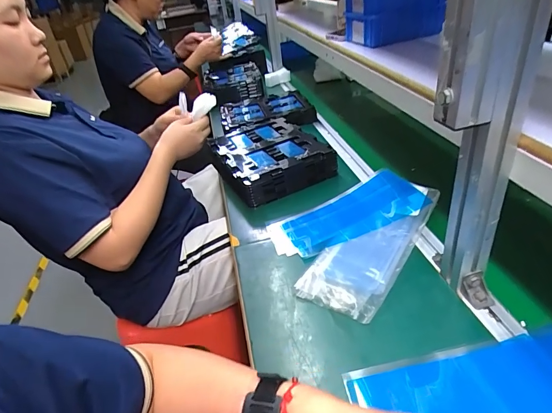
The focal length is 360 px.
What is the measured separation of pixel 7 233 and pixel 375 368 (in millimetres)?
2288

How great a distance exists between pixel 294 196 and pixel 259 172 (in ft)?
0.30

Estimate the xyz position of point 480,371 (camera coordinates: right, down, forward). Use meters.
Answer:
(0.236, 0.191, 0.413)

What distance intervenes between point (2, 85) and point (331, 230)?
1.998ft

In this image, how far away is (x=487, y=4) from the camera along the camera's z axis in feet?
0.99

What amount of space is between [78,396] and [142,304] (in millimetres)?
541

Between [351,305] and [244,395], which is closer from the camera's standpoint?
[244,395]

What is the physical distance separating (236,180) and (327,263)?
275 mm

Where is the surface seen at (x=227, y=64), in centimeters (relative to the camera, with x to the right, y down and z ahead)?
(-18.0, -53.2, 133.5)

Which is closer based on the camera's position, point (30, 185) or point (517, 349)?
point (517, 349)

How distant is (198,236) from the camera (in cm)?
79.1

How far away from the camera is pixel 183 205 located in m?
0.78

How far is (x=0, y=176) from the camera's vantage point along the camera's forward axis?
54.4 cm

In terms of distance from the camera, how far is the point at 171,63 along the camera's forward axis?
1.34 m

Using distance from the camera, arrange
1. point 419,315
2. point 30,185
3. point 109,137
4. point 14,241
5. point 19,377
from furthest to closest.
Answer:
point 14,241 > point 109,137 > point 30,185 > point 419,315 > point 19,377

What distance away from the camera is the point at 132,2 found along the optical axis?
1227mm

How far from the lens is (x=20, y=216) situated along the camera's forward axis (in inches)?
22.28

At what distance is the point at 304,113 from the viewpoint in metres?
1.03

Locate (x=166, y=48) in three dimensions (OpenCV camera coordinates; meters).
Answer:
(-0.441, -0.636, 1.436)

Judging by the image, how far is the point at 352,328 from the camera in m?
0.47

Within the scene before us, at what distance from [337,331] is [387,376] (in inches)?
3.18

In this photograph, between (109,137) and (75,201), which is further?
(109,137)

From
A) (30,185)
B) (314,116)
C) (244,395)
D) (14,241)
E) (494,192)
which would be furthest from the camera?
(14,241)
